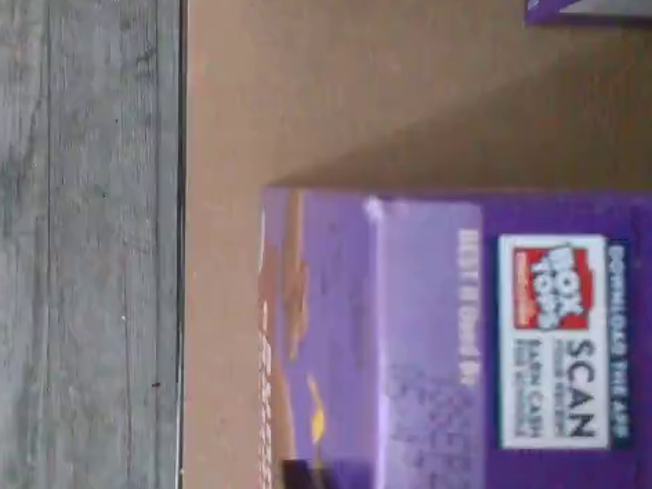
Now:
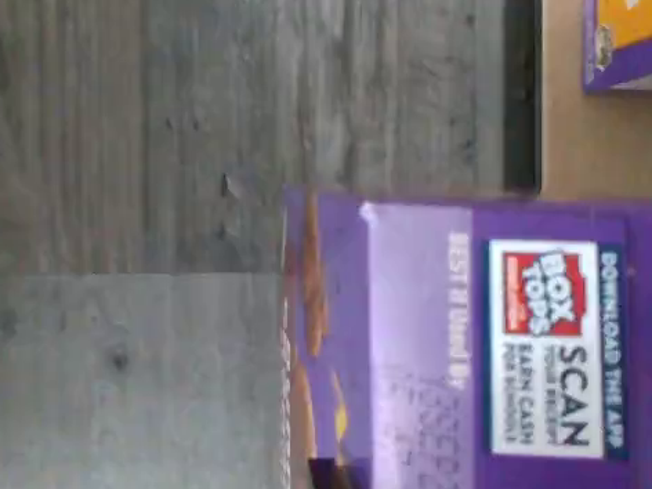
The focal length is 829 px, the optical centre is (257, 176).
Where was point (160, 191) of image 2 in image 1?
out of view
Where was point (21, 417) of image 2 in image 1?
out of view
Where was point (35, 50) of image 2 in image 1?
out of view
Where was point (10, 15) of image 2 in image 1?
out of view
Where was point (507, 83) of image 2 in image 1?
out of view
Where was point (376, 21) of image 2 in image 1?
out of view
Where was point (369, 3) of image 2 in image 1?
out of view
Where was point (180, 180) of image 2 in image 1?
out of view
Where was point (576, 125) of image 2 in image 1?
[233, 8]
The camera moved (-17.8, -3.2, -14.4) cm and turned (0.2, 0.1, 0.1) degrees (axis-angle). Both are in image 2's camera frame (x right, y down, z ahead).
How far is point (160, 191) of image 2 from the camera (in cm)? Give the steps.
Same point in image 1: out of view, so can't triangulate
Depth by eye ≈ 49.8 cm
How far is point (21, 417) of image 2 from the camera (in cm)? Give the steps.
Same point in image 1: out of view, so can't triangulate
Depth by eye ≈ 49.2 cm
